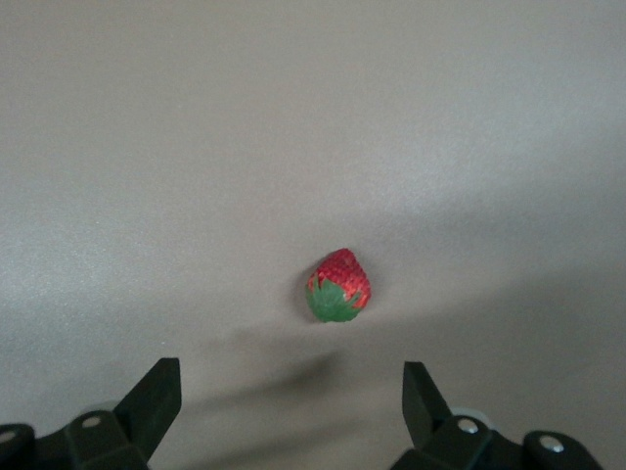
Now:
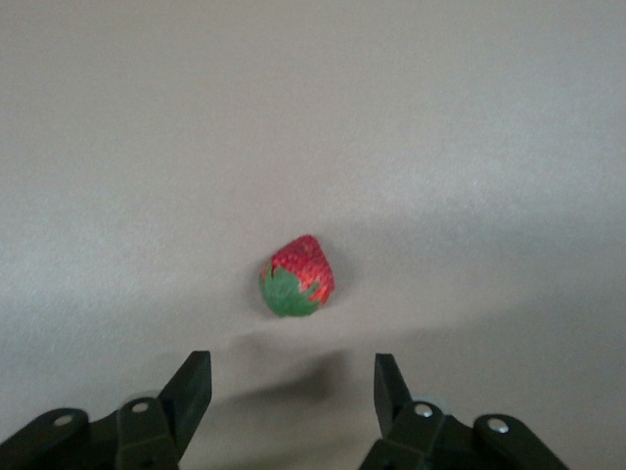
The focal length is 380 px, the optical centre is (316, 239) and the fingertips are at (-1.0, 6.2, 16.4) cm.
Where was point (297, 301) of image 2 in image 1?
[343, 308]
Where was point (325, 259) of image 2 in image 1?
[362, 270]
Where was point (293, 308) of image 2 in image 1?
[338, 315]
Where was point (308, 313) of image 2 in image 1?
[350, 319]
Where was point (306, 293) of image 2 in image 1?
[350, 301]
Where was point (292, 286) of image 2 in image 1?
[338, 296]
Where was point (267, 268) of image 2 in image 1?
[313, 280]
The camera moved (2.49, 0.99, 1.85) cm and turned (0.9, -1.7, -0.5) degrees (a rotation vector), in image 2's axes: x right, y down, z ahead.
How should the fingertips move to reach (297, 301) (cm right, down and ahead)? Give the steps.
Same point in image 1: (343, 308)
Lens distortion: small
Without the rotation = (343, 308) rotated by (-0.9, 1.7, 0.5) degrees = (354, 315)
Disparity in x = 354 - 297 = 57 px
Pixels from centre = 354 - 316 = 38 px
Depth = (focal length · move right - pixels from centre · move ahead) / disparity = (380 · 2.49 - 38 · 1.85) / 57 = (946.2 - 70.3) / 57 = 875.9 / 57 = 15.4 cm
Right of the camera = (x - centre x) · depth / focal length = (297 - 316) · 15.4 / 380 = -0.8 cm
Down from the camera = (y - centre y) · depth / focal length = (301 - 239) · 15.4 / 380 = 2.5 cm
Offset = (right, down, depth) - fingertips = (-0.8, 2.5, 15.4) - (-1.0, 6.2, 16.4) = (0.2, -3.7, -1.0) cm
Would the fingertips close on that exact spot? no
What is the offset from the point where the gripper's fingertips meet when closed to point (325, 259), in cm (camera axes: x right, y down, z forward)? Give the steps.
Same point in image 1: (362, 270)
Lens distortion: small
Without the rotation = (362, 270) rotated by (-0.9, 1.7, 0.5) degrees = (373, 277)
Disparity in x = 373 - 325 = 48 px
Pixels from centre = 373 - 316 = 57 px
Depth = (focal length · move right - pixels from centre · move ahead) / disparity = (380 · 2.49 - 57 · 1.85) / 48 = (946.2 - 105.45) / 48 = 840.75 / 48 = 17.5 cm
Right of the camera = (x - centre x) · depth / focal length = (325 - 316) · 17.5 / 380 = 0.4 cm
Down from the camera = (y - centre y) · depth / focal length = (259 - 239) · 17.5 / 380 = 0.9 cm
Offset = (right, down, depth) - fingertips = (0.4, 0.9, 17.5) - (-1.0, 6.2, 16.4) = (1.4, -5.3, 1.1) cm
Would the fingertips close on that exact spot? no
